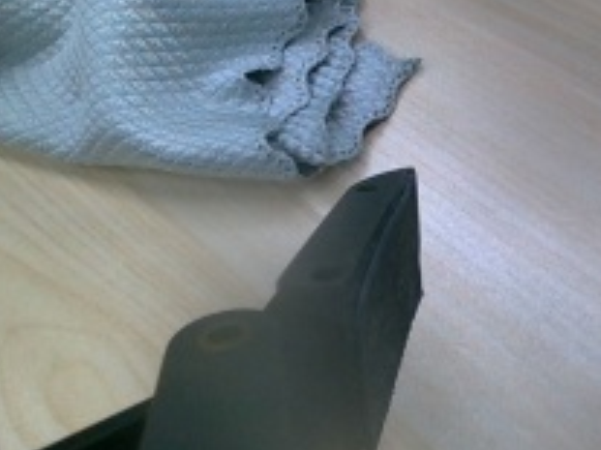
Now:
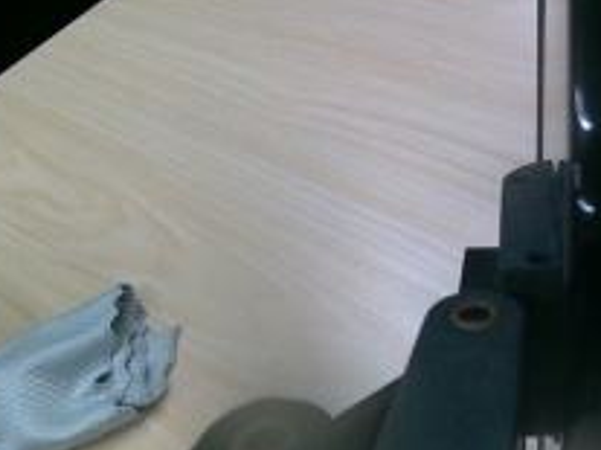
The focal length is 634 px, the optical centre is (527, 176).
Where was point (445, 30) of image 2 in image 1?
out of view
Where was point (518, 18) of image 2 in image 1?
out of view
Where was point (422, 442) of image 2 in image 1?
on the gripper
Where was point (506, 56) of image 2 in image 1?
out of view
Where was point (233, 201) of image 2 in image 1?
out of view
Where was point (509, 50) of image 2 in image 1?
out of view
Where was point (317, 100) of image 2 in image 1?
out of view
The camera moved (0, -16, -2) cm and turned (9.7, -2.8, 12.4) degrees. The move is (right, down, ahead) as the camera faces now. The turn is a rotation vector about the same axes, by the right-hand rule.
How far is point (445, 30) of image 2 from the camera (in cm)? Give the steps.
Same point in image 1: out of view, so can't triangulate
Estimated depth ≈ 40.0 cm
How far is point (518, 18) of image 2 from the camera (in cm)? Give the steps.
Same point in image 1: out of view, so can't triangulate
Estimated depth ≈ 39.3 cm
